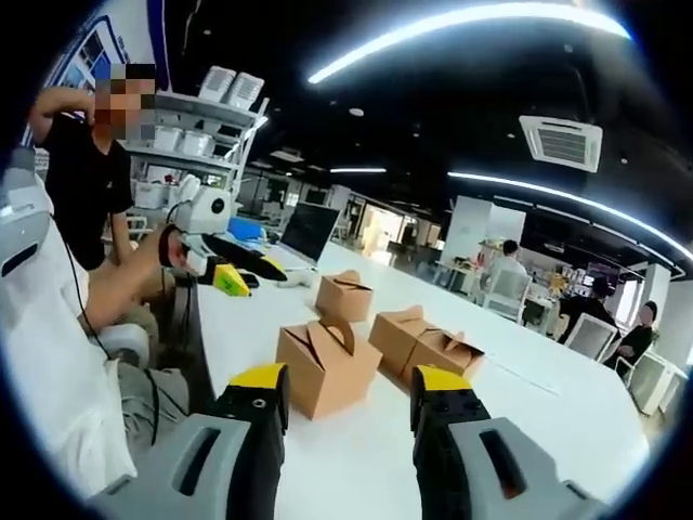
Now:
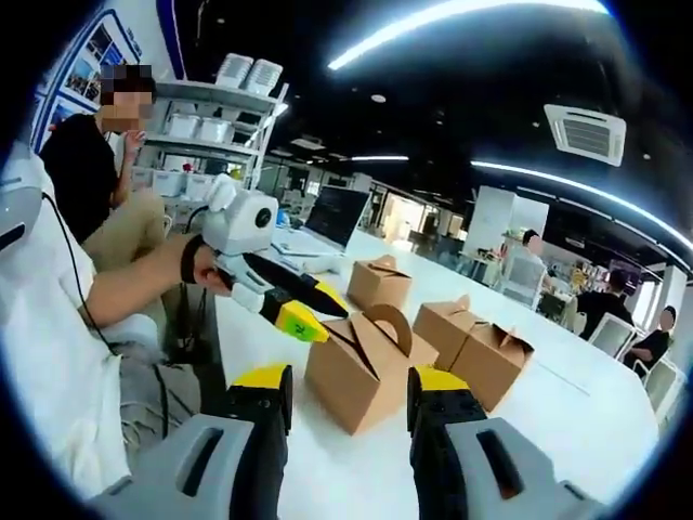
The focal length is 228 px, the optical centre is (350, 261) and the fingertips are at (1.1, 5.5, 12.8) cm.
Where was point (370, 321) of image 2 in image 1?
[324, 327]
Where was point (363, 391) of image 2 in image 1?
[315, 383]
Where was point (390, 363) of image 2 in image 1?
[336, 360]
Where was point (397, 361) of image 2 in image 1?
[343, 359]
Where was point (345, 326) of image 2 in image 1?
[303, 331]
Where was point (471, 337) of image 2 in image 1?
[419, 342]
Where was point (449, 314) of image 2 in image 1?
[401, 322]
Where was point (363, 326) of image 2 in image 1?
[316, 331]
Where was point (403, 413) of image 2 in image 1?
[359, 407]
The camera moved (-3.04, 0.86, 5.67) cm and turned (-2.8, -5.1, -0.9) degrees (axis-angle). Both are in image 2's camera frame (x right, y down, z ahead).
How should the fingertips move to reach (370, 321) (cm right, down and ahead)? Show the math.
Same point in image 1: (324, 327)
Lens distortion: too large to triangulate
Depth by eye ~ 23.1 cm
Right of the camera ~ 2.2 cm
Down from the camera ~ 6.2 cm
Offset = (right, down, depth) - fingertips = (2.2, 6.2, 23.1) - (1.1, 5.5, 12.8) = (1.1, 0.7, 10.3) cm
If I closed now, would that point be between the fingertips? no
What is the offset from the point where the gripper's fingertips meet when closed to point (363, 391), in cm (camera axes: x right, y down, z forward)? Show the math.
Same point in image 1: (315, 383)
Lens distortion: too large to triangulate
Depth by eye ~ 16.7 cm
Right of the camera ~ 1.1 cm
Down from the camera ~ 10.8 cm
Offset = (right, down, depth) - fingertips = (1.1, 10.8, 16.7) - (1.1, 5.5, 12.8) = (0.0, 5.3, 3.9) cm
If I closed now, would that point be between the fingertips? no
